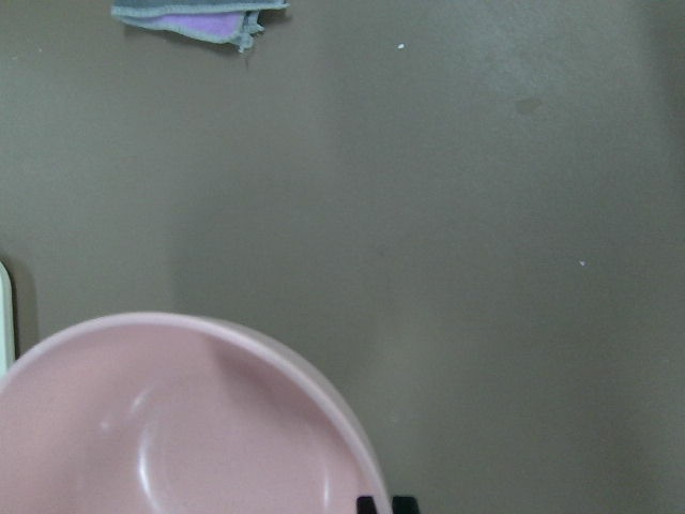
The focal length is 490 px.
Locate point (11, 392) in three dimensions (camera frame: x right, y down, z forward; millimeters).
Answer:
(-121, 50, 180)

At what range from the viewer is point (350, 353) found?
11.38 inches

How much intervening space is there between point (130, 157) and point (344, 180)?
16.3 centimetres

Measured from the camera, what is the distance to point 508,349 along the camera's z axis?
0.26m

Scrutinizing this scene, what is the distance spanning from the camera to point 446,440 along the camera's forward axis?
0.879ft

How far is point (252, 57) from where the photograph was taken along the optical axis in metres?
0.32

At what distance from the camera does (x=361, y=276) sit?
0.29 metres

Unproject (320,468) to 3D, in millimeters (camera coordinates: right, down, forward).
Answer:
(-9, 83, 192)

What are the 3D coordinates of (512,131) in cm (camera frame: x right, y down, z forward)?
(9.1, -6.7, 26.8)

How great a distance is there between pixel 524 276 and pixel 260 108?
0.630 ft

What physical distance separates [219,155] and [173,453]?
0.20 meters

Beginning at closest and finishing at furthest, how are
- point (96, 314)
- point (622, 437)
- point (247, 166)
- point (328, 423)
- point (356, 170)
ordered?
point (328, 423), point (622, 437), point (356, 170), point (247, 166), point (96, 314)

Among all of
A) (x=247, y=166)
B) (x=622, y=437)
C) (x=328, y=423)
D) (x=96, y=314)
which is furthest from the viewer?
(x=96, y=314)

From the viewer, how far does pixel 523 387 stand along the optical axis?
0.26 metres

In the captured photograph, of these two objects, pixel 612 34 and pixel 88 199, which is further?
pixel 88 199

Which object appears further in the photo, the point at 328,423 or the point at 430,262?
the point at 430,262

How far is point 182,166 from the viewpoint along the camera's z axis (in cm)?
33.7

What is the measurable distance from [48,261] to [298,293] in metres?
0.20

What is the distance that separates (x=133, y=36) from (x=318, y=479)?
0.33 metres

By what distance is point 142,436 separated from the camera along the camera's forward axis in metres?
0.20

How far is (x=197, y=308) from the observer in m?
0.33

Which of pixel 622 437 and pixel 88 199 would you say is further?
pixel 88 199

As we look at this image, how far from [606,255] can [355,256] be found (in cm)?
13.2
